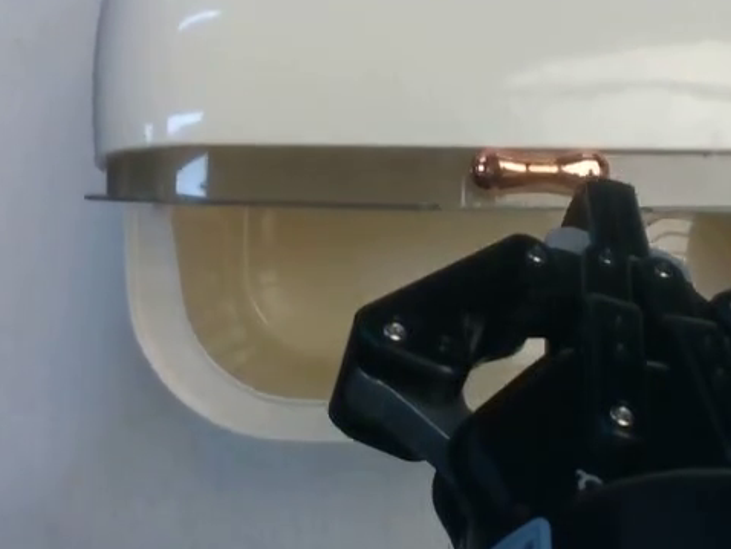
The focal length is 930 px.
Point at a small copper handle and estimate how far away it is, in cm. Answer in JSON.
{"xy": [497, 168], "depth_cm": 30.5}
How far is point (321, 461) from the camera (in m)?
0.582
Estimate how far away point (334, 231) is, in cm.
55.5
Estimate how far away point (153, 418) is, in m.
0.577
